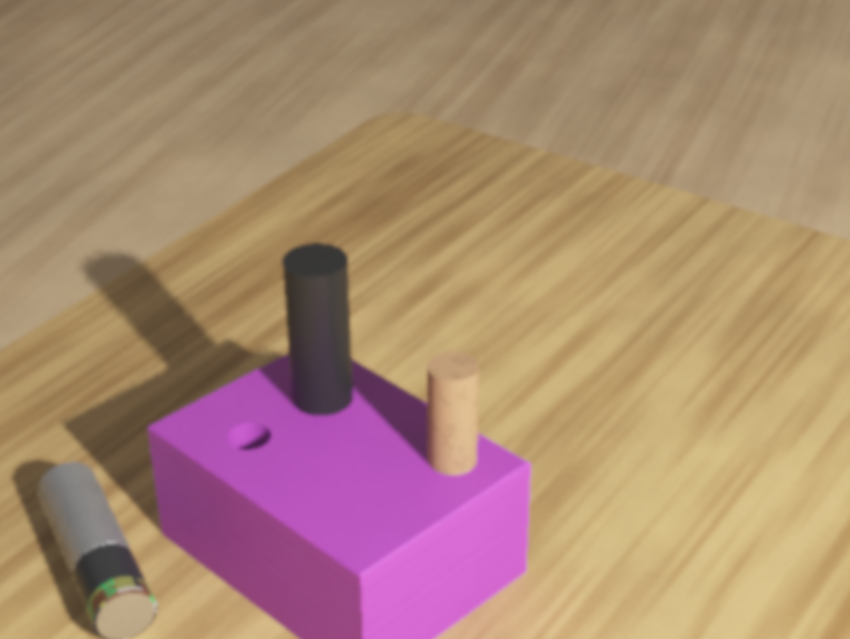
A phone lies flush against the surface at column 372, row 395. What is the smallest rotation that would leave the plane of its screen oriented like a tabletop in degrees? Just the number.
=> 0
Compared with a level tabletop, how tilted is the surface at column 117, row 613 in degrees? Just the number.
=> 90
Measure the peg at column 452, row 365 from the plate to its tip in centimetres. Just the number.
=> 2.5
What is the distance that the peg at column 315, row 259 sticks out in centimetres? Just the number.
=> 3.8
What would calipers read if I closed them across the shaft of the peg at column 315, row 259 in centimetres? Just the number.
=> 1.4
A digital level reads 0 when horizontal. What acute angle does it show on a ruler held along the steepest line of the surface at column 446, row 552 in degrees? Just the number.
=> 90
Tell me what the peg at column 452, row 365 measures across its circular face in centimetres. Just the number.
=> 1.1
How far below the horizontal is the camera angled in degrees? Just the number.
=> 33
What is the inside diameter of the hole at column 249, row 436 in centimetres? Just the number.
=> 1.0
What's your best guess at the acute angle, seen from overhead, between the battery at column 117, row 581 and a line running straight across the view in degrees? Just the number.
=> 65
